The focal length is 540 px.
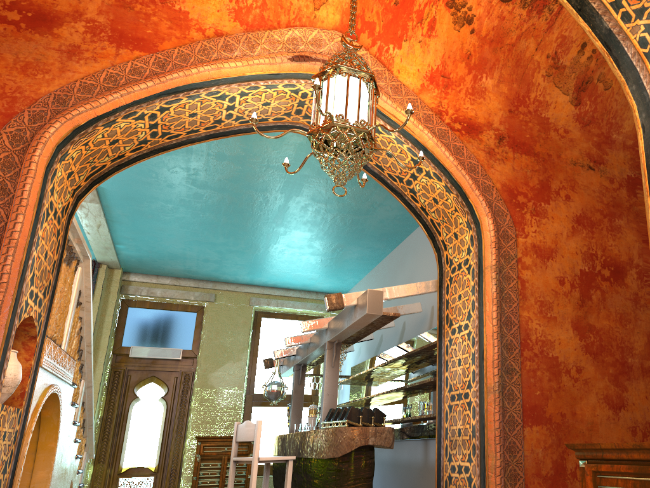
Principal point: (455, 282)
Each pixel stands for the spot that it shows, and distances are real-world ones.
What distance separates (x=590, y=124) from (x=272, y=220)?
16.3 ft

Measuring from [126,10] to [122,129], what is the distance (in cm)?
93

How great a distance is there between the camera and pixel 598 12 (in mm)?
3473

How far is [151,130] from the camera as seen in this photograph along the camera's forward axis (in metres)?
4.82

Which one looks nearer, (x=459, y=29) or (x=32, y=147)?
(x=32, y=147)

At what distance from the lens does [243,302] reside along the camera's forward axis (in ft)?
38.2

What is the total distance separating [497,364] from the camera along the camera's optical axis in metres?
4.92

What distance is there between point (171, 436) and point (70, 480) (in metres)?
4.24

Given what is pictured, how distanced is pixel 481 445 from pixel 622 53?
11.0 feet

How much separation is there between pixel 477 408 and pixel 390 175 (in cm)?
275

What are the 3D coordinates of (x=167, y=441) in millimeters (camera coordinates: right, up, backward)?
(-5577, -3114, -10590)

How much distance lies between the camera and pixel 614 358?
5668 millimetres

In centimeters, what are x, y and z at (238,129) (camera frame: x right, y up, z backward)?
(-225, 158, -556)

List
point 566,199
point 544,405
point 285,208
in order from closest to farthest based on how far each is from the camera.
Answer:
point 544,405 → point 566,199 → point 285,208

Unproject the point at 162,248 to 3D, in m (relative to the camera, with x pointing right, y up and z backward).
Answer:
(-5.16, 0.61, -9.52)

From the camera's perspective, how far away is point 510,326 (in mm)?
5178

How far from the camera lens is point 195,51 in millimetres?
4493

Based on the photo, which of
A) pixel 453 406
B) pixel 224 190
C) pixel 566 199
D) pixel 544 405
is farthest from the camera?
pixel 224 190

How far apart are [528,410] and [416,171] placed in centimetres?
272

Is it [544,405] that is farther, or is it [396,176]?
[396,176]

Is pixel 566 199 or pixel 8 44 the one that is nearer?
pixel 8 44

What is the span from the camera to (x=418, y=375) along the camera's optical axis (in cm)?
783

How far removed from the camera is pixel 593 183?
6194 millimetres
